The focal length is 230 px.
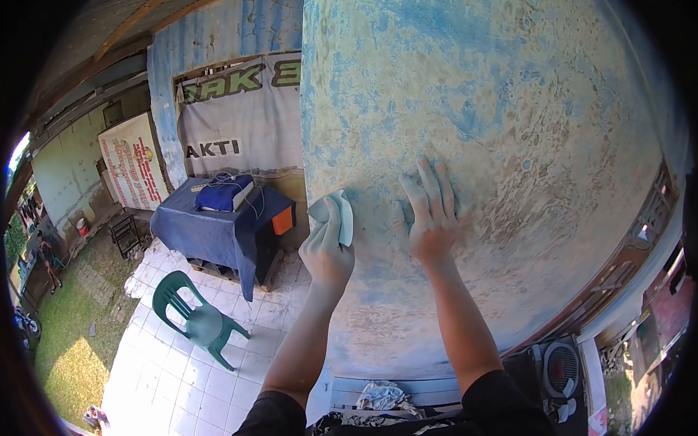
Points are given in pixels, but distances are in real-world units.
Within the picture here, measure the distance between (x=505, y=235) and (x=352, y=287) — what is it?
356 mm

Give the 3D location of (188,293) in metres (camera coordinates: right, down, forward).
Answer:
(-2.008, 0.912, 2.200)

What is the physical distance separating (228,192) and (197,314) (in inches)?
42.49

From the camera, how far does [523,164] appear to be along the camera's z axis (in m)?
0.27

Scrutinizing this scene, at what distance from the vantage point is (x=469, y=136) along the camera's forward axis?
26.6 cm

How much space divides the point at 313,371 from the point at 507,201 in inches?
17.67

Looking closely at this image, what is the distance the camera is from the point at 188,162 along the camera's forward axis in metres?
2.26

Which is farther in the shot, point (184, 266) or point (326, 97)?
point (184, 266)

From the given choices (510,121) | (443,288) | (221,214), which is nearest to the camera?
(510,121)

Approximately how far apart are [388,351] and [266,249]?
6.031ft

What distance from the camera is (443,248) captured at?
339 mm

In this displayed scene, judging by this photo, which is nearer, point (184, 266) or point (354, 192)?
point (354, 192)

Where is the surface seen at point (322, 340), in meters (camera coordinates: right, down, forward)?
(-0.048, 0.214, 0.355)

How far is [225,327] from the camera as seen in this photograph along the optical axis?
1460 millimetres

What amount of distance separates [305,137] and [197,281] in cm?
298.7

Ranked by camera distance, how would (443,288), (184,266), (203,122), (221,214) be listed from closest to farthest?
(443,288)
(221,214)
(203,122)
(184,266)

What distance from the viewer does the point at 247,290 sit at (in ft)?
5.79

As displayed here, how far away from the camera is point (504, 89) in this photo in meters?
0.21

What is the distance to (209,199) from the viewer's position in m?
1.67

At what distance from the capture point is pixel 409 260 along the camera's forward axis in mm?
436

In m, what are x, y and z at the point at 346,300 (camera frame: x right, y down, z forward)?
(-0.008, 0.210, 0.553)

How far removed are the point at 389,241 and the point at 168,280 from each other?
1.77 m
